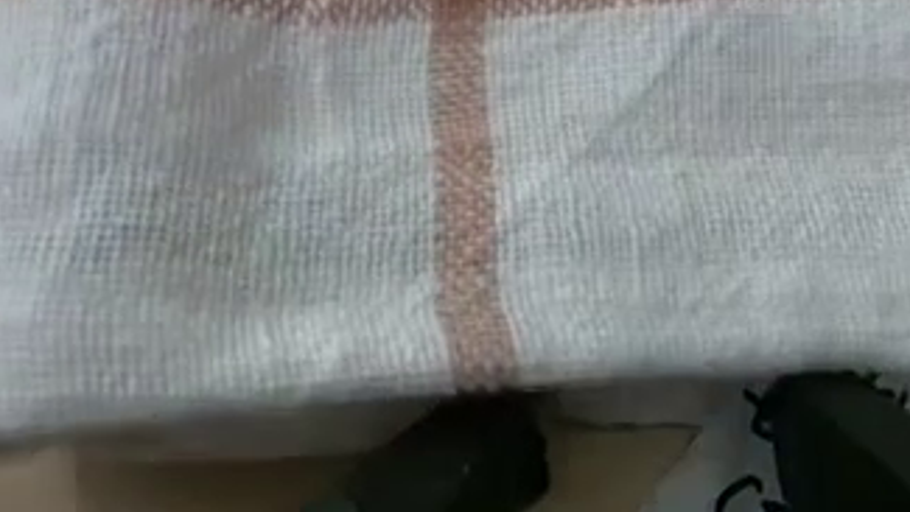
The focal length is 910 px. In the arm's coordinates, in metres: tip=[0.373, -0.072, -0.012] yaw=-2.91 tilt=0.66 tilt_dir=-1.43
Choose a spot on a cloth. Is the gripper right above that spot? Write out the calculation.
Cloth: pixel (522, 62)
Where the gripper would land: (659, 410)
Gap right in the image ≈ -0.017 m
Gap up in the image ≈ 0.035 m
Image right, in the arm's axes = (cos(yaw), sin(yaw)) = (cos(-2.91), sin(-2.91)) = (-0.973, -0.230)
Image up, in the arm's axes = (-sin(yaw), cos(yaw)) = (0.230, -0.973)
Move = gap right × image right + gap up × image up = -0.017 × (-0.973, -0.230) + 0.035 × (0.230, -0.973) = (0.025, -0.030) m
New position = tip + move = (0.373, -0.072) + (0.025, -0.030) = (0.398, -0.102) m
Distance to move = √(0.025² + (-0.030)²) = 0.039 m
Lined up (within 0.02 m)? 0.039 ≥ 0.02, so no
